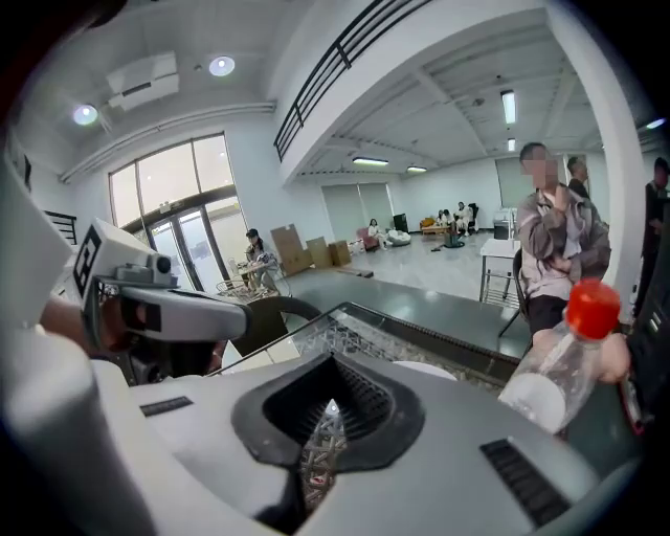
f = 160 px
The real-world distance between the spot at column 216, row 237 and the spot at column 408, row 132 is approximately 15.5 ft.
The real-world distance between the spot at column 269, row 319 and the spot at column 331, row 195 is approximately 14.1 ft.
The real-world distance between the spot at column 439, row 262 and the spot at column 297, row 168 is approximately 11.1 ft.
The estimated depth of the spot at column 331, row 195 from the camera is 14.0 ft.
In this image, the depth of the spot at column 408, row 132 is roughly 7.7 ft.
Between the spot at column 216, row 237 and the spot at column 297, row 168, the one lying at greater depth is the spot at column 216, row 237.
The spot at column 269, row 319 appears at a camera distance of 2.4 ft.
